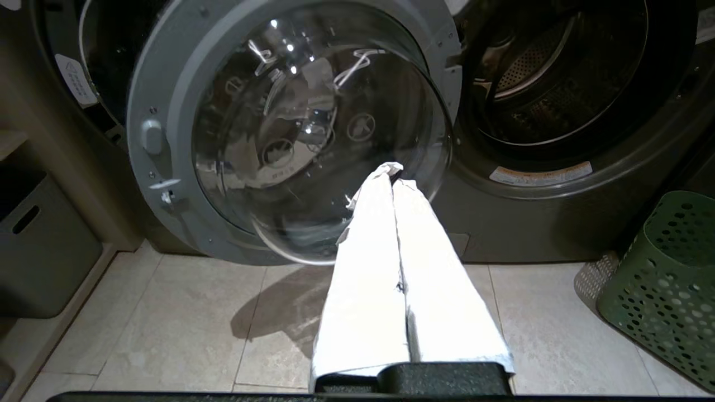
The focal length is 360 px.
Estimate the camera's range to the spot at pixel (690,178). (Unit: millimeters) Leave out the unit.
852
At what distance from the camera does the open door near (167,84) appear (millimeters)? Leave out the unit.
421
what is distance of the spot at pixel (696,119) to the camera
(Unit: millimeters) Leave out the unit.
738
